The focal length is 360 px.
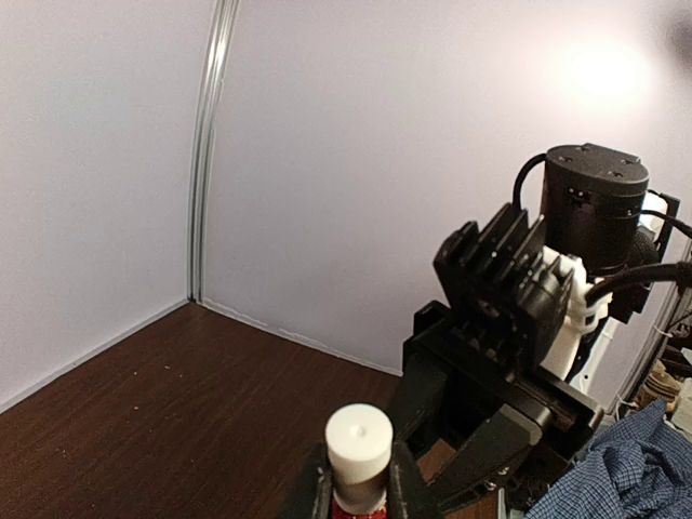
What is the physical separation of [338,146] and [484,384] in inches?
23.09

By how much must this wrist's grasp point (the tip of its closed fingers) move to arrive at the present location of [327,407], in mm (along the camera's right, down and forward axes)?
(-48, 169, 472)

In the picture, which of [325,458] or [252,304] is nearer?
[325,458]

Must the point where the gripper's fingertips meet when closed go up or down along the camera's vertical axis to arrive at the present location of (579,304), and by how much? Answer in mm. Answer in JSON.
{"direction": "up", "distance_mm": 42}

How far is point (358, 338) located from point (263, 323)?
0.725 feet

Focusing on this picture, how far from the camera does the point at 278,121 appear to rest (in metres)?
0.67

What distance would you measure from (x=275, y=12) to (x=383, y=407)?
0.79 m

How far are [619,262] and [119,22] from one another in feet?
2.37

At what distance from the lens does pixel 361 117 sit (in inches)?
24.44

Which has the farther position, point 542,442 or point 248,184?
point 248,184

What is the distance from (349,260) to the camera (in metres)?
0.70

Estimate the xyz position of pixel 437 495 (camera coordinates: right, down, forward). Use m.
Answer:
(0.030, 0.083, 0.115)

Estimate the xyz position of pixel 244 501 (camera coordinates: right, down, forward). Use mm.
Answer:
(-135, 280, 368)

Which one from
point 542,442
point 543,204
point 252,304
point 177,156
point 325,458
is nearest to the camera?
point 325,458

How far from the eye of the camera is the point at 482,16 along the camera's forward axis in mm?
502

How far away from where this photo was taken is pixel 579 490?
37.7cm

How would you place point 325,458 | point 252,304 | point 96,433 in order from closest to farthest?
point 325,458 → point 96,433 → point 252,304

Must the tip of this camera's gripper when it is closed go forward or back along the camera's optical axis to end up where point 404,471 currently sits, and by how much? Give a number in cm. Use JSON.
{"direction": "back", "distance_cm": 1.8}

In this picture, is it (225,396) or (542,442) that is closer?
(542,442)

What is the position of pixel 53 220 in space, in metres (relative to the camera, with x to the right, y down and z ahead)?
(-0.475, -0.079, 0.433)

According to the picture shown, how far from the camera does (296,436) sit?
492 mm

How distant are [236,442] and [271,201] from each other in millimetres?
466

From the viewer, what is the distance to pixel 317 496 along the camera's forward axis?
0.217 ft

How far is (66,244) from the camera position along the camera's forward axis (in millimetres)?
467

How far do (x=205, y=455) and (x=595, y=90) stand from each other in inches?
32.58

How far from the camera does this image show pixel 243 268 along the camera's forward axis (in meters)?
0.79

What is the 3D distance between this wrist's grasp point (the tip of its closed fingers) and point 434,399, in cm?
5.8
